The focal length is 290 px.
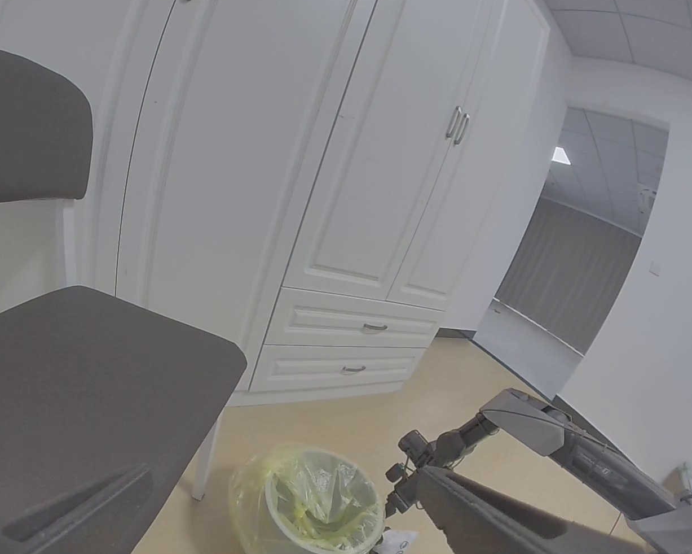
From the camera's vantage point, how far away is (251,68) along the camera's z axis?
51.4 cm

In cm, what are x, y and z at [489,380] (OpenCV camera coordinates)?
(107.7, 71.1, 199.8)

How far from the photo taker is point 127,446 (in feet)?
0.61

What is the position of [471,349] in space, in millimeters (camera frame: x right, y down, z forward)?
(1139, 612, 2536)

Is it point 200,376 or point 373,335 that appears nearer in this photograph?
point 200,376

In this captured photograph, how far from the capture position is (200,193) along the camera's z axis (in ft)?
1.82

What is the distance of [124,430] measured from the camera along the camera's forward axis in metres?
0.20

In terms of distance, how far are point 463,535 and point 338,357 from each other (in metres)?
0.96

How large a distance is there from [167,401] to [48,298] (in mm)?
310

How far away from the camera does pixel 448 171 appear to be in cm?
93.0

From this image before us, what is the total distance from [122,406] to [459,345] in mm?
2608

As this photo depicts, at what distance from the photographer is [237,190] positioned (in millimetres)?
599

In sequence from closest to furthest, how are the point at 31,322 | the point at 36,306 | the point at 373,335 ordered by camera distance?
the point at 31,322, the point at 36,306, the point at 373,335

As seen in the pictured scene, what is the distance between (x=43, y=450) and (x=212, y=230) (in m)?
0.53

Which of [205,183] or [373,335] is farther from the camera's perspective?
[373,335]

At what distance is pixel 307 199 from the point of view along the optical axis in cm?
70.1

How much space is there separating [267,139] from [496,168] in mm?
880

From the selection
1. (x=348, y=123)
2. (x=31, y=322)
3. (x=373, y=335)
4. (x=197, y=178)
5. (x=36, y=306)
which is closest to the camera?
(x=31, y=322)

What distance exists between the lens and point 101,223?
1.483ft

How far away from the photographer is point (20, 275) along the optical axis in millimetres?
364

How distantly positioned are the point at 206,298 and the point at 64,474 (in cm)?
54.0

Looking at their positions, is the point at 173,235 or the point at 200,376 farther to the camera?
the point at 173,235

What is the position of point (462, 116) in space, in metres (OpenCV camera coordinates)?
(0.374, -0.503, 0.872)
